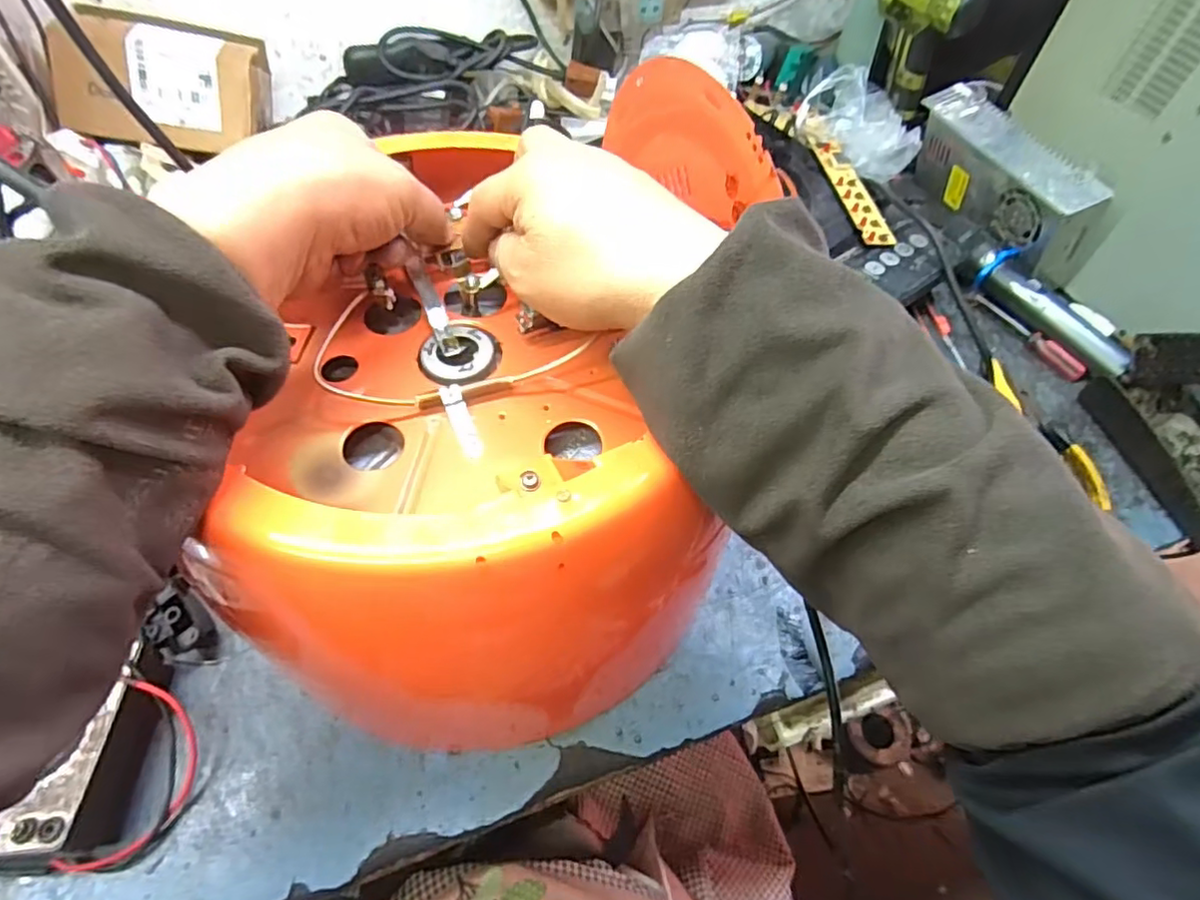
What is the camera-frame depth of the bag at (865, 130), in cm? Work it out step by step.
Edges: (815, 84), (897, 175)
Physical size across the line of sight ~ 12.9 cm
Size in pixels = sqrt((897 - 815)**2 + (175 - 84)**2) = 122 px
Focal length ~ 630 px
Depth = focal length * physical size / size in pixels = 630 * 12.9 / 122 = 66.6 cm
